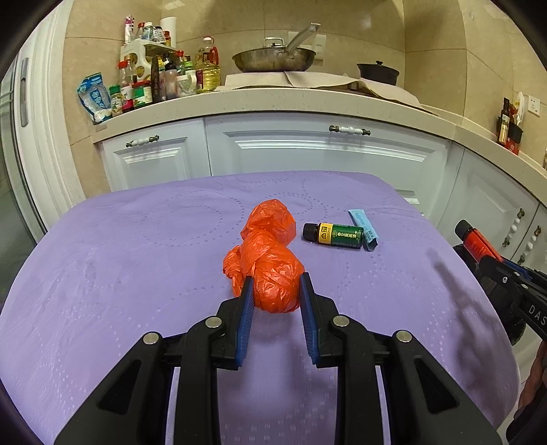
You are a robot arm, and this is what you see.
If the orange bag located at <263, 257> were pushed to the small bottle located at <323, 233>, would it move closer to the viewer or farther from the viewer?

Farther

Is the small bottle wider than 1 cm in width? (yes/no)

Yes

